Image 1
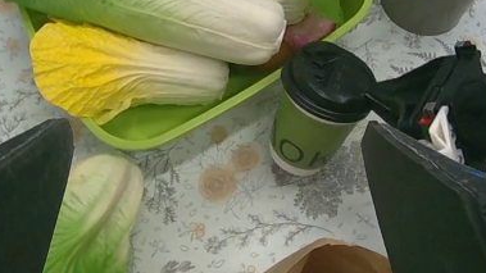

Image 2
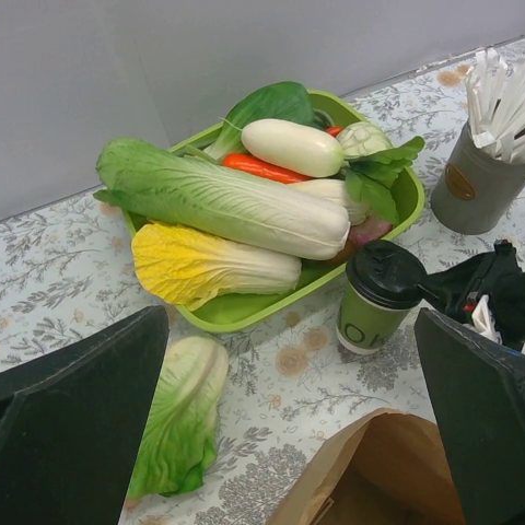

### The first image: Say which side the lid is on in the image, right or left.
right

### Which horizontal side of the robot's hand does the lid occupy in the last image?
right

